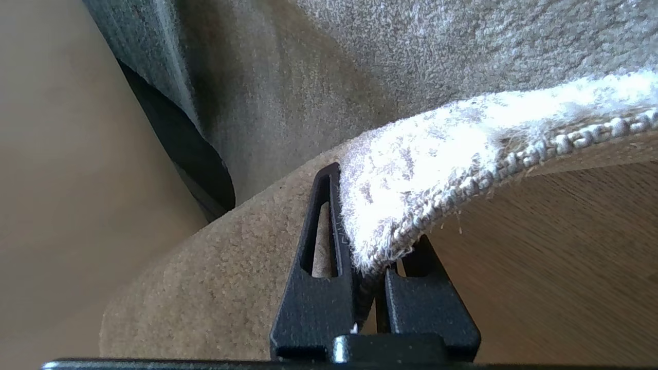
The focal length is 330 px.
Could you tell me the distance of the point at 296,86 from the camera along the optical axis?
29.4 cm

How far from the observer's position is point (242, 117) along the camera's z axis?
0.393 meters

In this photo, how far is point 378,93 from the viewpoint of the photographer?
0.260 m

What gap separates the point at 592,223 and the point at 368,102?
166 mm

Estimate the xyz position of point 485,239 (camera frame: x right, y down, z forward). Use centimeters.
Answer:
(11.6, 3.9, 24.7)

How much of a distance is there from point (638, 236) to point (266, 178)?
37.0 cm

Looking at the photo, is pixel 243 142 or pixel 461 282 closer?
pixel 461 282

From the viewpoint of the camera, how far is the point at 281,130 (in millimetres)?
351

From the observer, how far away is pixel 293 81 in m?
0.293

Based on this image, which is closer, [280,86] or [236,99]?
[280,86]

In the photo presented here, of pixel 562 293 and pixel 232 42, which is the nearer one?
pixel 562 293

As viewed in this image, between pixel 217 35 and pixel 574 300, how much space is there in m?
0.376

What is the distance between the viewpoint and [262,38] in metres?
0.287

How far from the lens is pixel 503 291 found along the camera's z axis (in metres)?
0.266

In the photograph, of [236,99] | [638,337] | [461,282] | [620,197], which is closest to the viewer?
[620,197]

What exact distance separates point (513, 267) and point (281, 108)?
24.5cm

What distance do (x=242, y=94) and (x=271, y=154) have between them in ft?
0.250

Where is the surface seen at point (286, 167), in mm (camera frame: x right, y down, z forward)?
(-51, -23, 391)

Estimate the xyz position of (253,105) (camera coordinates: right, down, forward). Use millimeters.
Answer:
(-83, -89, 358)

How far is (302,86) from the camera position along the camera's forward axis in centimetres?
29.0

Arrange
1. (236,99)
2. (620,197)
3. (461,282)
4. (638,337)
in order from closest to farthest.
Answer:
(620,197) < (638,337) < (461,282) < (236,99)

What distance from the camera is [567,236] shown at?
20.4 cm

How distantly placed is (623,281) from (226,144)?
1.402ft
